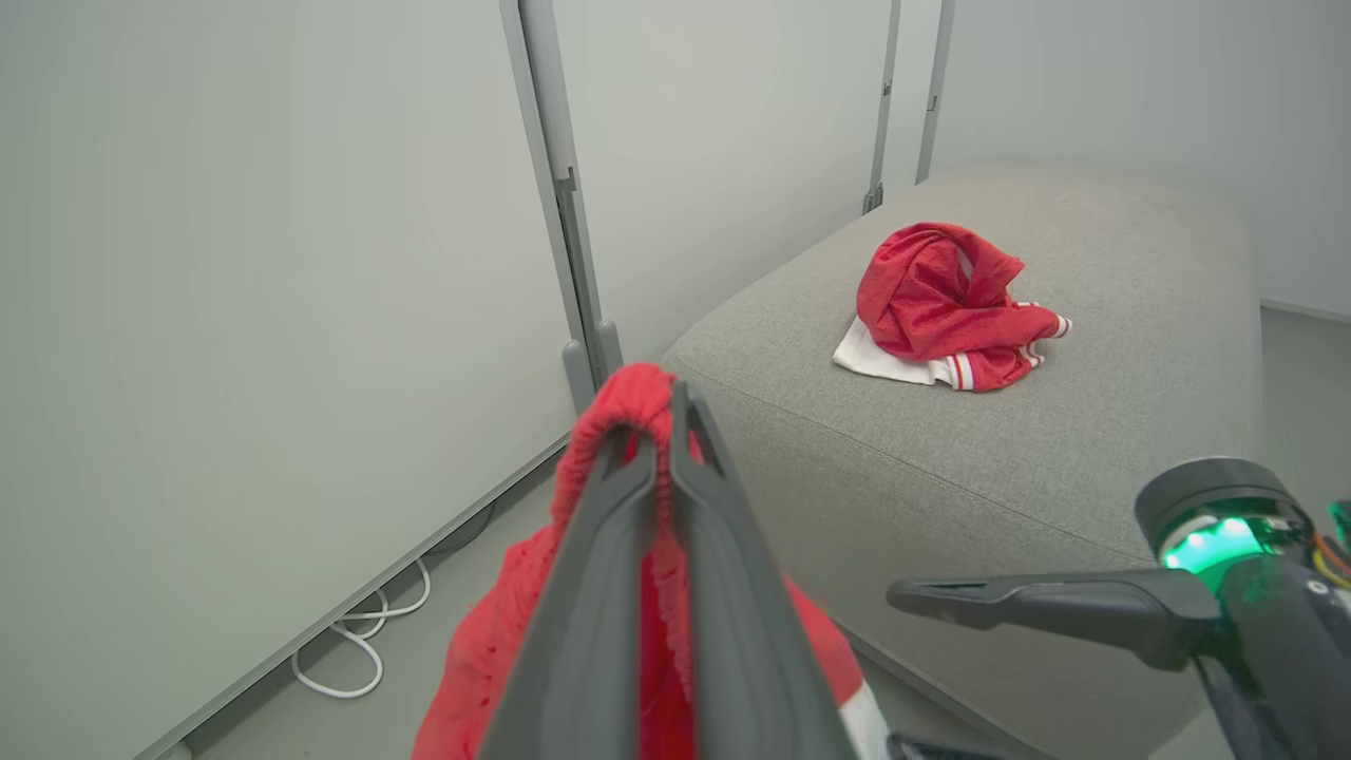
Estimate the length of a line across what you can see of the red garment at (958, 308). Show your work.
Actual size ≈ 18.4 cm
Endpoints: (873, 258), (1041, 358)
Size in pixels = sqrt((1041 - 873)^2 + (358 - 258)^2) = 196 px
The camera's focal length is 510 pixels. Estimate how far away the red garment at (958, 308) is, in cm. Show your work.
Depth = focal length * actual size / size in pixels = 510 * 18.4 / 196 = 47.9 cm
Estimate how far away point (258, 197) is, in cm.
47.5
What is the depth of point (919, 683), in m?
0.517
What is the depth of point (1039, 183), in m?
0.911
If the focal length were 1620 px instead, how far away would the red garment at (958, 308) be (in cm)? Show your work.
Depth = focal length * actual size / size in pixels = 1620 * 18.4 / 196 = 152.1 cm
